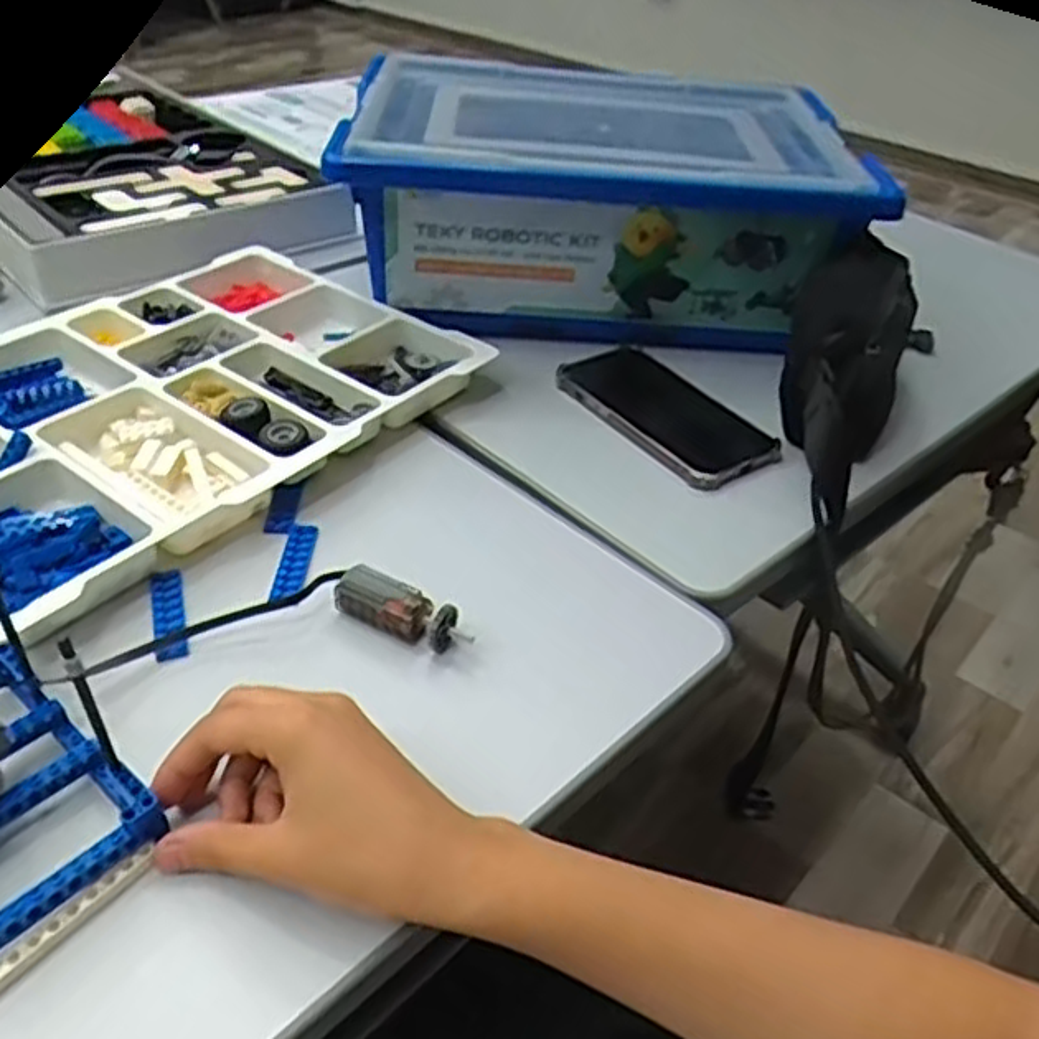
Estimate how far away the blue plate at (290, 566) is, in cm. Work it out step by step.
Opposite edges: (306, 525), (284, 596)
True span ≈ 4.2 cm
Span in the image = √((306 − 284)² + (596 − 525)²) = 74 px
Focal length ≈ 920 px
Depth = focal length × true span / span in the image = 920 × 4.2 / 74 = 52.2 cm
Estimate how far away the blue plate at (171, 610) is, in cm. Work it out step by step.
Opposite edges: (164, 571), (172, 661)
True span ≈ 4.7 cm
Span in the image = √((172 − 164)² + (661 − 571)²) = 90 px
Depth = focal length × true span / span in the image = 920 × 4.7 / 90 = 48.0 cm
